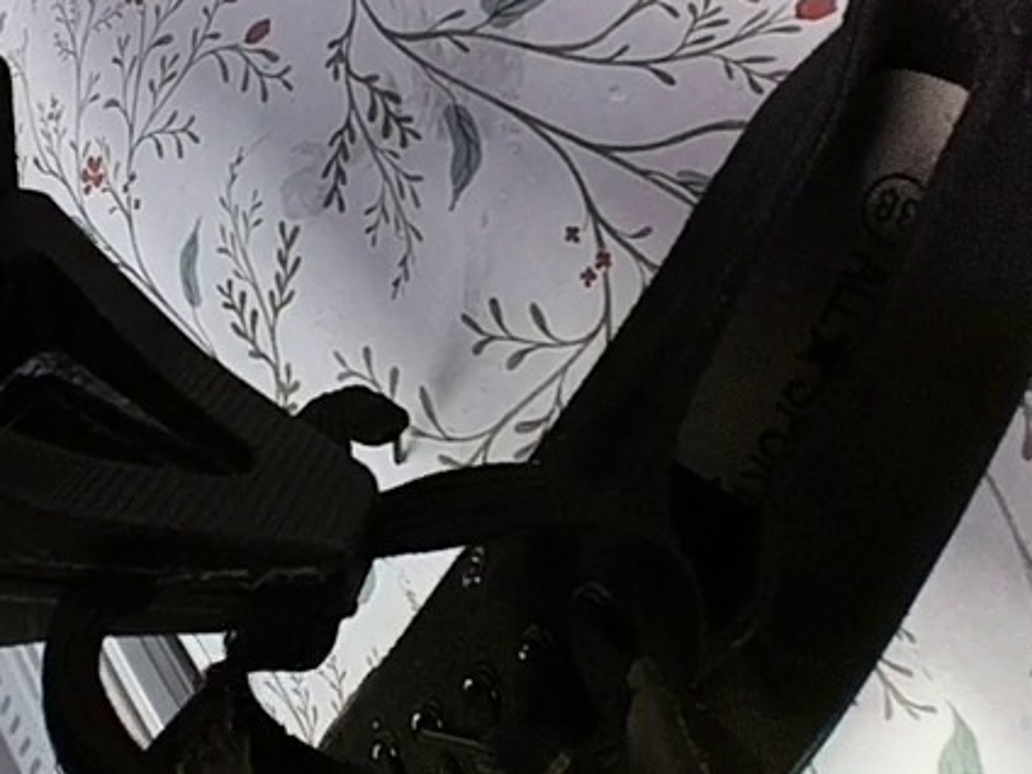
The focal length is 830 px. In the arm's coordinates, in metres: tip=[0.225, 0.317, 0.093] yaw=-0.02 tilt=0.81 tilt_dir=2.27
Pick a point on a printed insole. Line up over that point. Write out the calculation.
Printed insole: pixel (733, 429)
Spot straight below the gripper: (551, 657)
Error right in the picture ≈ 0.026 m
Error up in the picture ≈ 0.035 m
Picture right, in the arm's axes = (cos(yaw), sin(yaw)) = (cos(-0.02), sin(-0.02)) = (1.000, -0.020)
Picture up, in the arm's axes = (-sin(yaw), cos(yaw)) = (0.020, 1.000)
Move = error right × picture right + error up × picture up = 0.026 × (1.000, -0.020) + 0.035 × (0.020, 1.000) = (0.027, 0.034) m
Target = tip + move = (0.225, 0.317) + (0.027, 0.034) = (0.252, 0.351) m
Distance to move = √(0.027² + 0.034²) = 0.043 m
Lined up to begin with (within 0.02 m)? 0.043 ≥ 0.02, so no
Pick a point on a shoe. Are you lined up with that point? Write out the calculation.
Shoe: pixel (809, 385)
Spot straight below the gripper: (551, 657)
Error right in the picture ≈ 0.038 m
Error up in the picture ≈ 0.040 m
Picture right, in the arm's axes = (cos(yaw), sin(yaw)) = (cos(-0.02), sin(-0.02)) = (1.000, -0.020)
Picture up, in the arm's axes = (-sin(yaw), cos(yaw)) = (0.020, 1.000)
Move = error right × picture right + error up × picture up = 0.038 × (1.000, -0.020) + 0.040 × (0.020, 1.000) = (0.039, 0.039) m
Target = tip + move = (0.225, 0.317) + (0.039, 0.039) = (0.264, 0.356) m
Distance to move = √(0.039² + 0.039²) = 0.055 m
Lined up (within 0.02 m)? 0.055 ≥ 0.02, so no
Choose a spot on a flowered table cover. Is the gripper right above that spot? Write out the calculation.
Flowered table cover: pixel (388, 174)
Spot straight below the gripper: (551, 657)
Error right in the picture ≈ -0.072 m
Error up in the picture ≈ 0.101 m
Picture right, in the arm's axes = (cos(yaw), sin(yaw)) = (cos(-0.02), sin(-0.02)) = (1.000, -0.020)
Picture up, in the arm's axes = (-sin(yaw), cos(yaw)) = (0.020, 1.000)
Move = error right × picture right + error up × picture up = -0.072 × (1.000, -0.020) + 0.101 × (0.020, 1.000) = (-0.070, 0.102) m
Target = tip + move = (0.225, 0.317) + (-0.070, 0.102) = (0.155, 0.419) m
Distance to move = √((-0.070)² + 0.102²) = 0.124 m
Lined up (within 0.02 m)? 0.124 ≥ 0.02, so no
